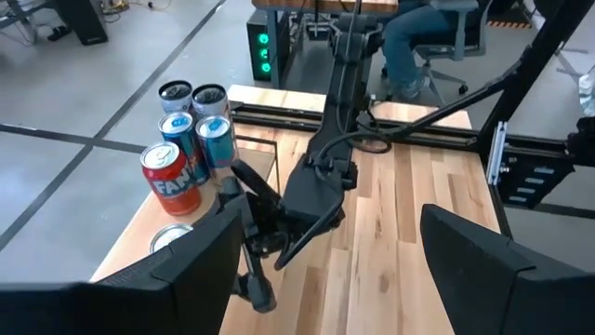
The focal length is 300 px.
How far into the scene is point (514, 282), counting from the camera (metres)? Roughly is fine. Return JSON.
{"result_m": 0.06}
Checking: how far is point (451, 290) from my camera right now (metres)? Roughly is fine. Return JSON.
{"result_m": 0.09}
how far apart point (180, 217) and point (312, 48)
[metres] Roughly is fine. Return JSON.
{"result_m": 2.48}
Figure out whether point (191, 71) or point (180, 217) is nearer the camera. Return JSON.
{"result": "point (180, 217)"}
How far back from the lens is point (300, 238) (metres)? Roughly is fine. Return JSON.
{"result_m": 0.36}
